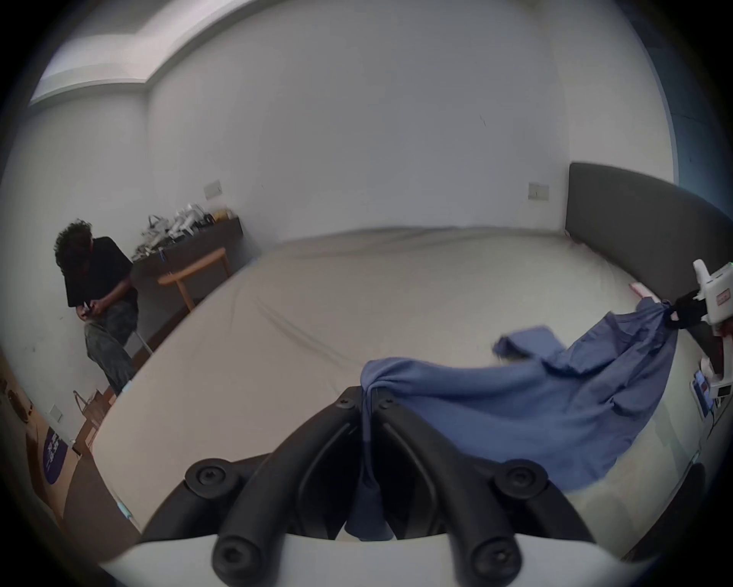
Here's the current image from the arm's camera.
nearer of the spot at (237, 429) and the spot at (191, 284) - The spot at (237, 429).
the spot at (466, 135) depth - 0.913m.
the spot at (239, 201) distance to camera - 1.238m.
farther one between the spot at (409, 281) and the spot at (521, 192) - The spot at (521, 192).
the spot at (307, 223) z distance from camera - 1.290m.
